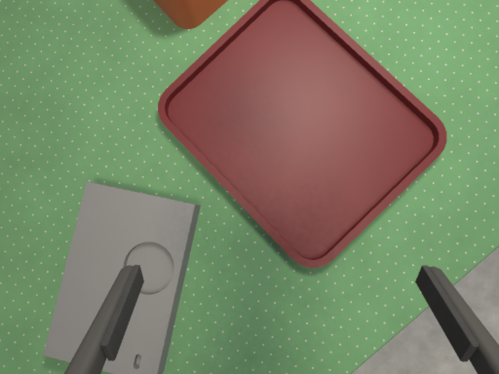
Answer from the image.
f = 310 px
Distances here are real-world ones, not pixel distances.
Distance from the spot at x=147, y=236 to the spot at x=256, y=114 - 16.7 cm
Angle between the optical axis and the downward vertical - 6°
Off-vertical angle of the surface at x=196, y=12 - 0°
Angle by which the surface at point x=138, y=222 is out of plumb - 90°
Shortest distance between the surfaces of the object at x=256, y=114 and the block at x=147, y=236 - 3.1 cm
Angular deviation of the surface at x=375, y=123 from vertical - 90°
